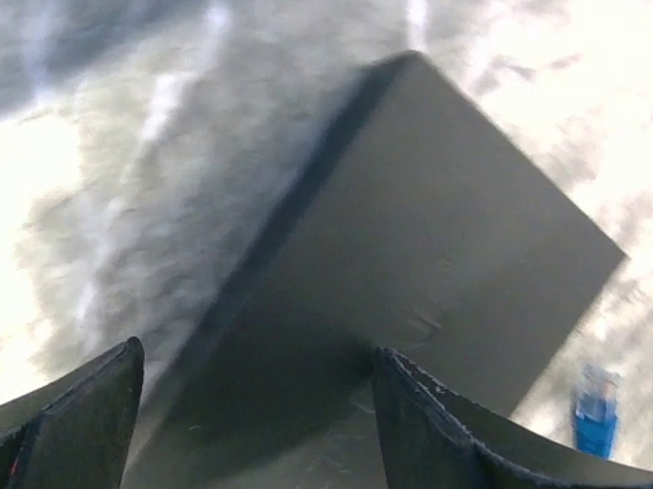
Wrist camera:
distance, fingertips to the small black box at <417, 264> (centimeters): 5.2
